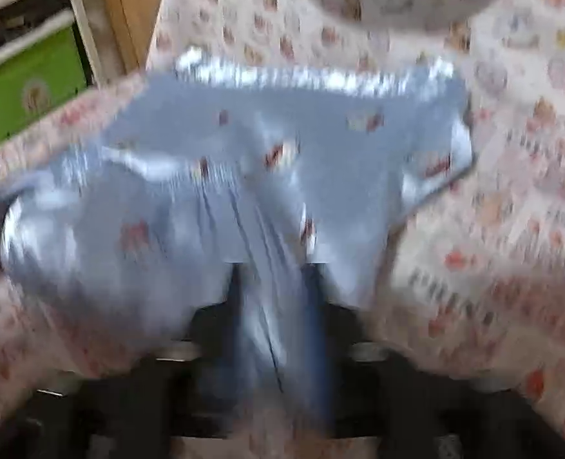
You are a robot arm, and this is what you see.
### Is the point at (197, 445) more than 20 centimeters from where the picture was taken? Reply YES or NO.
NO

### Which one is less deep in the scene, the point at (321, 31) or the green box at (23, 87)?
The point at (321, 31)

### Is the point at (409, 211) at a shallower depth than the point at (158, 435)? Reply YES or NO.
NO

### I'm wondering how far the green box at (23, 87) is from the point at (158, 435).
127.8 centimeters

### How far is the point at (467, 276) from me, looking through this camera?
19.4 centimeters

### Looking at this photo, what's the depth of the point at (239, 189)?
24.0 centimeters

